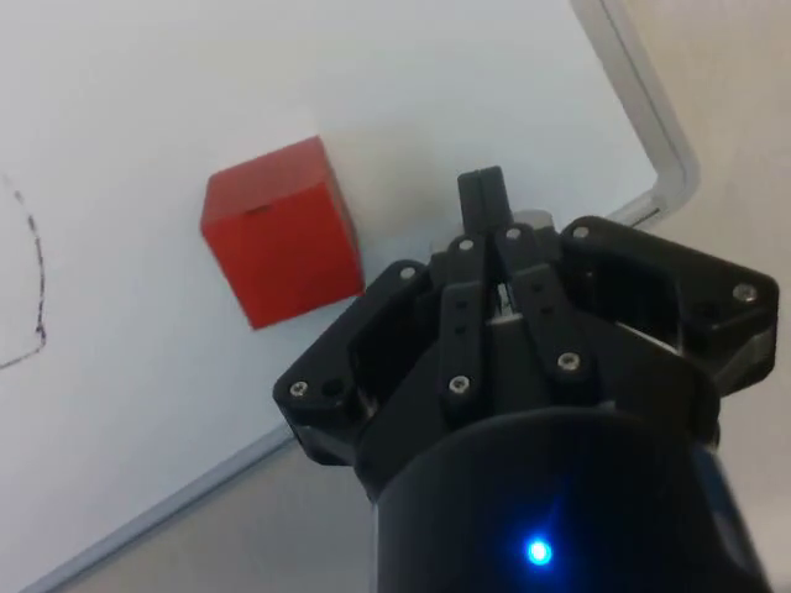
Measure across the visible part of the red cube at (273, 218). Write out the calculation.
True span ≈ 6.6 cm
Edge pixels: (252, 160), (308, 311)
Span in pixels = √((308 - 252)² + (311 - 160)²) = 161 px
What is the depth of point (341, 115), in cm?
30.5
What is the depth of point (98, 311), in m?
0.34
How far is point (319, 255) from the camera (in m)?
0.28
